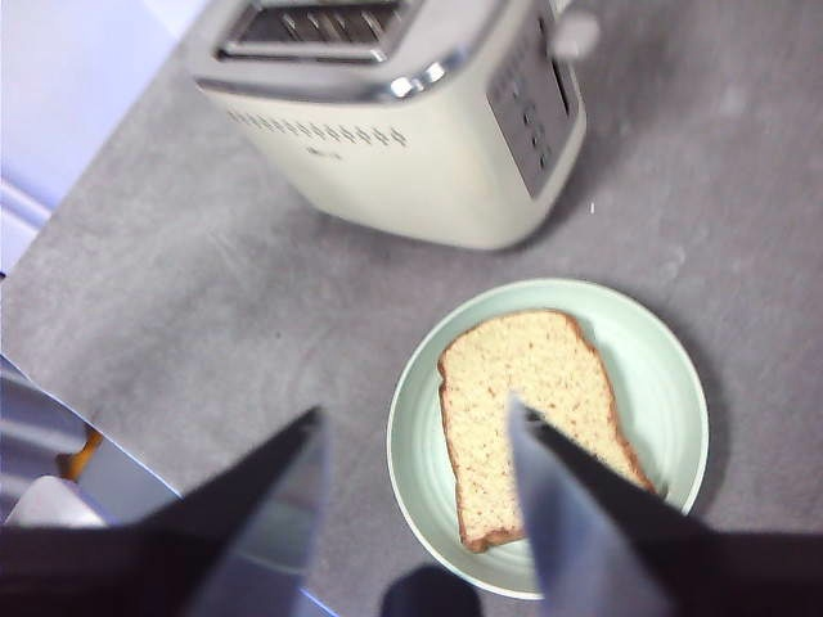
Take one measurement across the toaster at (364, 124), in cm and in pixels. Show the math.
Real size: about 26.6 cm
Edge pixels: (237, 124), (585, 124)
Size in pixels = 585 - 237 = 348 px
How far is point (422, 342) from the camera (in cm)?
42.1
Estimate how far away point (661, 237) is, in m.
0.41
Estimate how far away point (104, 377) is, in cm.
59.0
